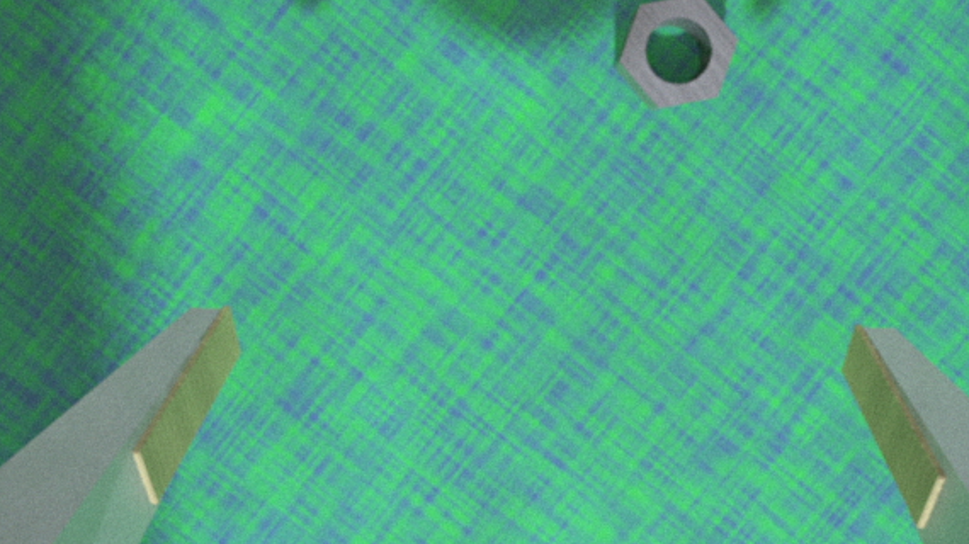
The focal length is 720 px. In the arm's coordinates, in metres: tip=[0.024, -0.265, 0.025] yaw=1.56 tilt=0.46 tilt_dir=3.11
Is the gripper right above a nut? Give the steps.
Nut: pixel (699, 29)
Where the gripper would land: (540, 266)
Gap right in the picture ≈ 0.038 m
Gap up in the picture ≈ 0.062 m
Picture right, in the arm's axes = (cos(yaw), sin(yaw)) = (cos(1.56), sin(1.56)) = (0.011, 1.000)
Picture up, in the arm's axes = (-sin(yaw), cos(yaw)) = (-1.000, 0.011)
Move = gap right × picture right + gap up × picture up = 0.038 × (0.011, 1.000) + 0.062 × (-1.000, 0.011) = (-0.062, 0.039) m
New position = tip + move = (0.024, -0.265) + (-0.062, 0.039) = (-0.038, -0.226) m
Length of the move = √((-0.062)² + 0.039²) = 0.073 m
Lined up (within 0.02 m)? 0.073 ≥ 0.02, so no
